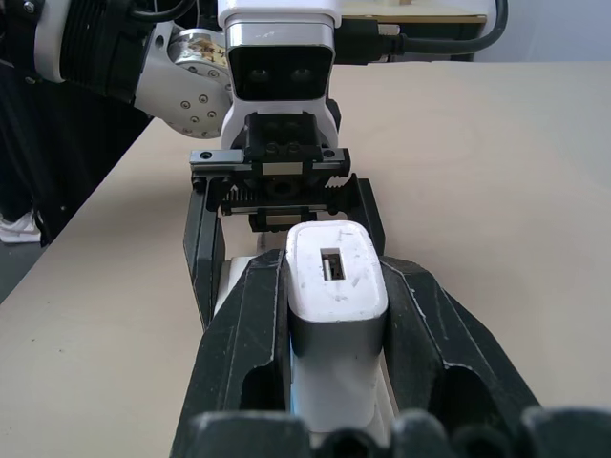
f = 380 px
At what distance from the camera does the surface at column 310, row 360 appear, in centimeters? around 8.4 centimeters
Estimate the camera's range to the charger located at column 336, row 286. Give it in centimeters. around 8.4 centimeters
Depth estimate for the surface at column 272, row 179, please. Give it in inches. around 7.2 inches
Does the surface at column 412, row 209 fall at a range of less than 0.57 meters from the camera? yes
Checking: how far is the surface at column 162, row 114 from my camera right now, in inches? around 9.2 inches
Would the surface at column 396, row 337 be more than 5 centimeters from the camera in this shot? yes
